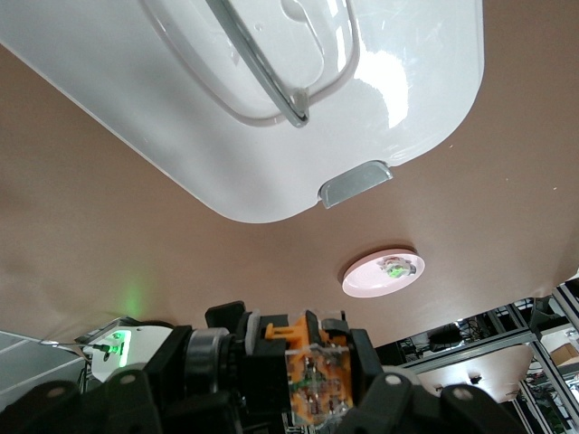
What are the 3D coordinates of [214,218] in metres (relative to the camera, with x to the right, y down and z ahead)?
(-0.117, -0.004, 0.528)

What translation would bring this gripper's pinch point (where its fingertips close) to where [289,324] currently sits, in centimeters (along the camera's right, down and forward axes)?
(0.9, -1.9, -1.8)

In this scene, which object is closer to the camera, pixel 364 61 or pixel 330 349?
pixel 330 349

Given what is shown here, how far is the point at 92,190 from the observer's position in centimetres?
44.4

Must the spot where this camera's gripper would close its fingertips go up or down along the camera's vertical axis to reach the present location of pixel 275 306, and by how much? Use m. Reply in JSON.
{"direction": "down", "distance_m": 0.136}

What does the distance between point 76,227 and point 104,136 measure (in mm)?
176

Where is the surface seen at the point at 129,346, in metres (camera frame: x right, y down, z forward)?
(-0.333, 0.258, 0.713)

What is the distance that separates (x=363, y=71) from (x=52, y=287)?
2.063ft

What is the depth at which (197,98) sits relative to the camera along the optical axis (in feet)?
0.715

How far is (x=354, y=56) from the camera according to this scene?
21.3cm

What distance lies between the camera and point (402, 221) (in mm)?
626

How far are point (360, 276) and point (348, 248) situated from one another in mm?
102

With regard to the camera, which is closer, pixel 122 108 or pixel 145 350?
pixel 122 108

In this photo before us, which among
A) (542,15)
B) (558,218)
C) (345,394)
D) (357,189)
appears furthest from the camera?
(558,218)

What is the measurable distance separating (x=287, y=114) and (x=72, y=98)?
129 mm

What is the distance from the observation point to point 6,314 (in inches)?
25.06

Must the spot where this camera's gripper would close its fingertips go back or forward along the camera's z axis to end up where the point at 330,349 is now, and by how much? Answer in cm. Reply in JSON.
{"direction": "back", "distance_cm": 3.3}

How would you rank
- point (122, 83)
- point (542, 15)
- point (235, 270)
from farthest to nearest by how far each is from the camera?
point (235, 270) > point (542, 15) > point (122, 83)

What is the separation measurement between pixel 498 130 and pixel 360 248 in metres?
0.300

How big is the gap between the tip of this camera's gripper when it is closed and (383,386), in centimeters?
6.9

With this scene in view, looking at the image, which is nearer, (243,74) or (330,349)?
(330,349)

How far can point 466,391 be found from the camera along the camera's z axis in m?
0.102

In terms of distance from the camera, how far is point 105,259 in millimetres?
562

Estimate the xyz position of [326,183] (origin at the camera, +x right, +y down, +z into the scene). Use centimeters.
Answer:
(2.8, -3.1, 29.4)

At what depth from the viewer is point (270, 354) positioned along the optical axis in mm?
129

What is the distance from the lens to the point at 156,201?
0.479 metres

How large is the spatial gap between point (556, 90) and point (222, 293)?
63.9cm
